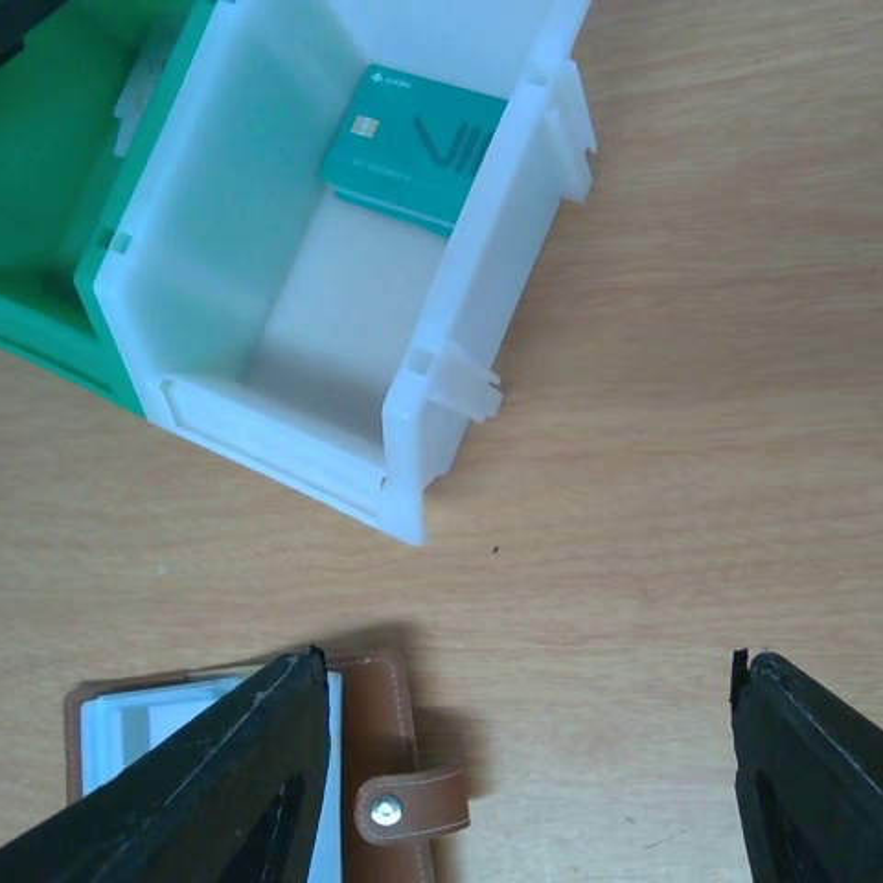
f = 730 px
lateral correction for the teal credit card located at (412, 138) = Left
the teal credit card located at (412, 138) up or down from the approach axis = Up
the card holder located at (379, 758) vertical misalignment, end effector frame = 0.137 metres down
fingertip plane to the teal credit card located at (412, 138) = 0.236 metres
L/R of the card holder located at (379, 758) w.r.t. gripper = Left
